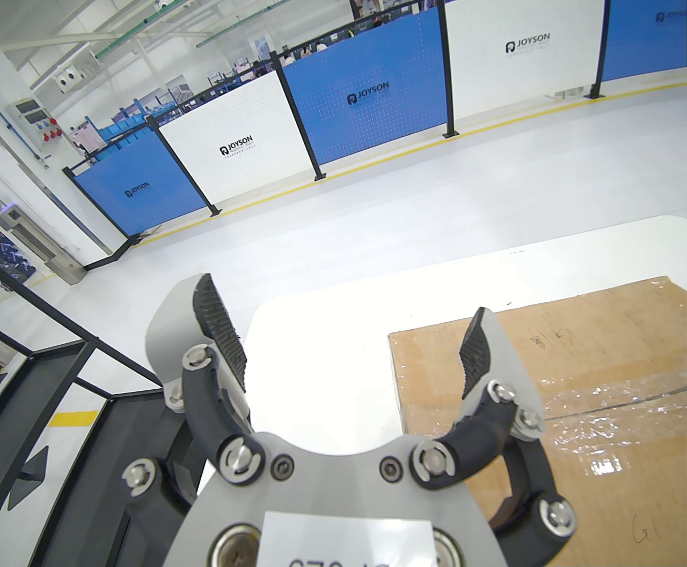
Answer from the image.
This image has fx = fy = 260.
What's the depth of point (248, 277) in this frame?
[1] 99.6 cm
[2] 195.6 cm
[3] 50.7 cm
2

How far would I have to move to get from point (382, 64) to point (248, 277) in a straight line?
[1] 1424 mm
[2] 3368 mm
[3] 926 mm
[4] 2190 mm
4

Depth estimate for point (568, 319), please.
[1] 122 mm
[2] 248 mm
2

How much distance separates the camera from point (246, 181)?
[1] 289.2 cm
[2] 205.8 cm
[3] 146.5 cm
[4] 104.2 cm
1

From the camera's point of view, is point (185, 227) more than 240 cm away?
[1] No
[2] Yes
2

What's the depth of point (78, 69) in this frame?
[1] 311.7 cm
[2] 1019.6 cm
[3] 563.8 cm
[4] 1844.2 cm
1

